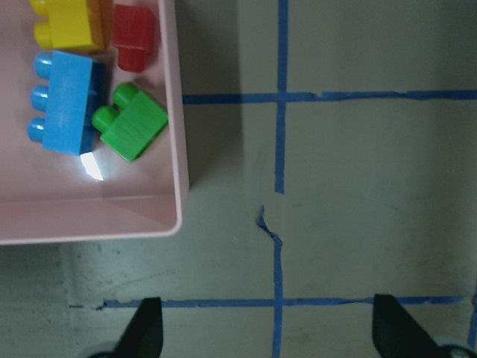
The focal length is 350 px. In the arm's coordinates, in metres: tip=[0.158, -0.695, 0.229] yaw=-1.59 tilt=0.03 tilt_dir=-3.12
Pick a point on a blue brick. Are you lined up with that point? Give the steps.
Blue brick: at (68, 102)
Where the gripper would land: (252, 205)
Error right in the picture ≈ -0.174 m
Error up in the picture ≈ 0.113 m
Picture right, in the arm's axes = (cos(yaw), sin(yaw)) = (cos(-1.59), sin(-1.59)) = (-0.019, -1.000)
Picture up, in the arm's axes = (-sin(yaw), cos(yaw)) = (1.000, -0.019)
Move = error right × picture right + error up × picture up = -0.174 × (-0.019, -1.000) + 0.113 × (1.000, -0.019) = (0.116, 0.172) m
New position = tip + move = (0.158, -0.695) + (0.116, 0.172) = (0.274, -0.523) m
Length of the move = √(0.116² + 0.172²) = 0.207 m
Lined up (within 0.02 m)? 0.207 ≥ 0.02, so no
